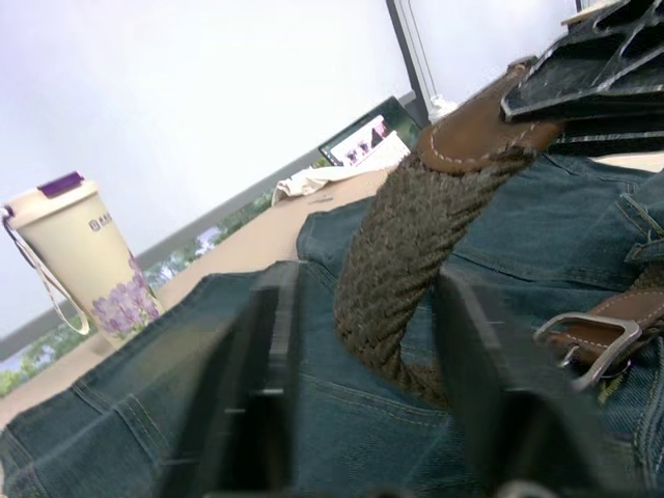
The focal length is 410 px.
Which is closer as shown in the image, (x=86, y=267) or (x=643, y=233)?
(x=643, y=233)

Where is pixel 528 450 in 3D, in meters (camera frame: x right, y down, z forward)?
(0.030, 0.031, 0.062)

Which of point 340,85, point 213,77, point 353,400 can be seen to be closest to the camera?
point 353,400

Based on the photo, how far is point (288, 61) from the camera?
1.01 metres

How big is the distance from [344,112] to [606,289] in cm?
99.7

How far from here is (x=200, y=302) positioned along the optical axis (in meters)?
0.44

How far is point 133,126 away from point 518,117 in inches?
30.98

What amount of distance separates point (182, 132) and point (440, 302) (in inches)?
32.26

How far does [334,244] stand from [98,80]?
57.2cm

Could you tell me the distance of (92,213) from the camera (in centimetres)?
39.7

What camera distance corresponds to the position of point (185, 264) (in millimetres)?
806

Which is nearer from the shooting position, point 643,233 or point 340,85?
point 643,233

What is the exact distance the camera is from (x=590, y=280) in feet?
0.80

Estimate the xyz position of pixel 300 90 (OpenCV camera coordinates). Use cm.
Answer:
(-7.6, -40.2, 103.0)

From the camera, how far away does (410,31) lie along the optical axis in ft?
4.24

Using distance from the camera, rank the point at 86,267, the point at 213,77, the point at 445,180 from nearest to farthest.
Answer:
the point at 445,180, the point at 86,267, the point at 213,77

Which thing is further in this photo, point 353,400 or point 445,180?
point 353,400

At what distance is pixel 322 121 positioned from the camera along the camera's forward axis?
107.2 cm

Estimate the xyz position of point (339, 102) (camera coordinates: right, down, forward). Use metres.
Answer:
(0.025, -0.408, 1.126)

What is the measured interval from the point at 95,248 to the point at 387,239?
1.256 ft

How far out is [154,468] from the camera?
0.25 metres

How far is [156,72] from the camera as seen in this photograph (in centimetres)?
78.0

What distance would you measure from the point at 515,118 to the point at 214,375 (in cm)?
8.7
